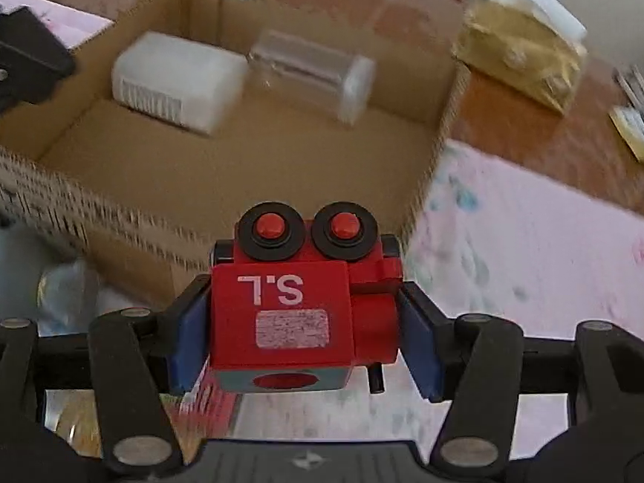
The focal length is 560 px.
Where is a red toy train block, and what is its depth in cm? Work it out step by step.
Position in the image: (303, 295)
Edges: (210, 297), (394, 297)
Apparent size = 394 - 210 = 184 px
True size: about 4.4 cm
Distance = focal length * true size / apparent size = 560 * 4.4 / 184 = 13.4 cm
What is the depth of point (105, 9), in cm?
54.1
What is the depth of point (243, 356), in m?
0.118
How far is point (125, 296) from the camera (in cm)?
29.8
